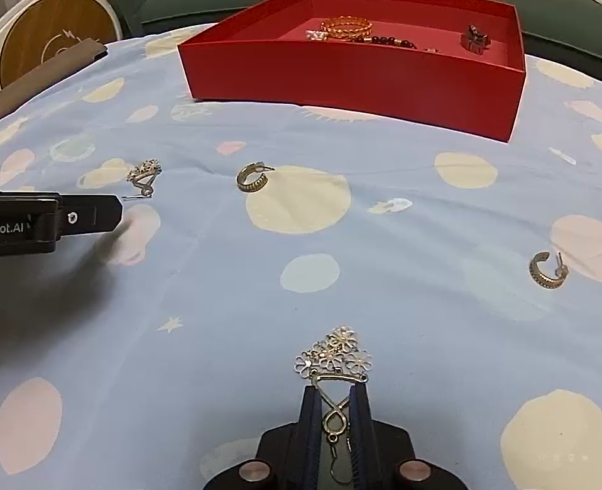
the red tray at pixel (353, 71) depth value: 21.9 cm.
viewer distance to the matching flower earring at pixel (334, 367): 12.8 cm.
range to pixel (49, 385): 13.6 cm.
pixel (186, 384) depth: 13.0 cm.
